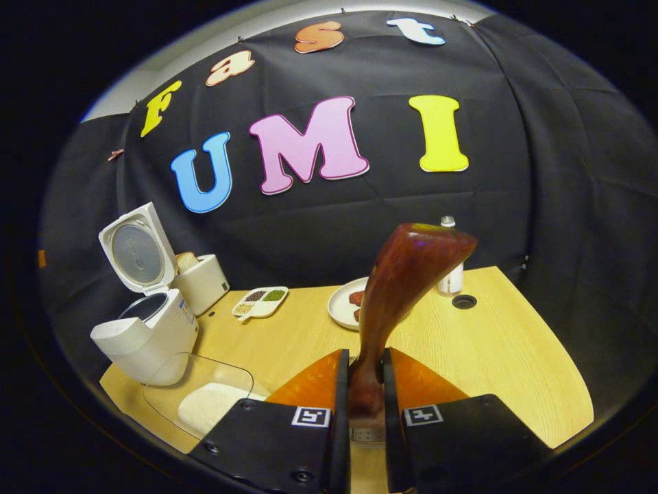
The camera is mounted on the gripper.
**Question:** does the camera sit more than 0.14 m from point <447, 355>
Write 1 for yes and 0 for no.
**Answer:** 1

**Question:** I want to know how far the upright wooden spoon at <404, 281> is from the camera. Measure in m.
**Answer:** about 0.089 m

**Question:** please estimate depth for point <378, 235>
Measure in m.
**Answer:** about 0.666 m

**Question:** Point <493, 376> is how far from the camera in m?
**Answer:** about 0.192 m

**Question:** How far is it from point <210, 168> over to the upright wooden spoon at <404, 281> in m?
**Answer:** about 0.860 m

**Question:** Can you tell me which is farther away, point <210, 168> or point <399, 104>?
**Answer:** point <210, 168>

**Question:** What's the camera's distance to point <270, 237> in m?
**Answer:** about 0.745 m

